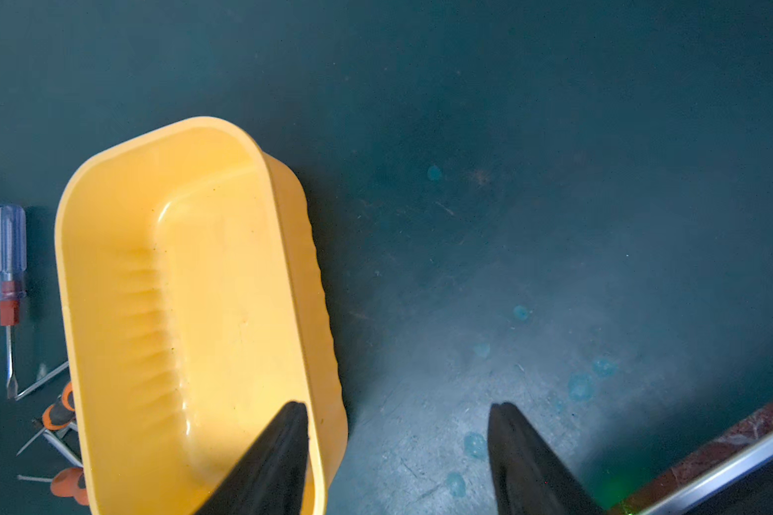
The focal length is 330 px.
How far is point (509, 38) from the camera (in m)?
0.23
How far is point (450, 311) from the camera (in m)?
0.23
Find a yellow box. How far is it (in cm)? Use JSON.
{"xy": [197, 330], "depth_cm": 27.2}
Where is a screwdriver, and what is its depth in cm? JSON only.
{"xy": [6, 212], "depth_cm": 31.5}
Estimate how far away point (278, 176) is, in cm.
21.3
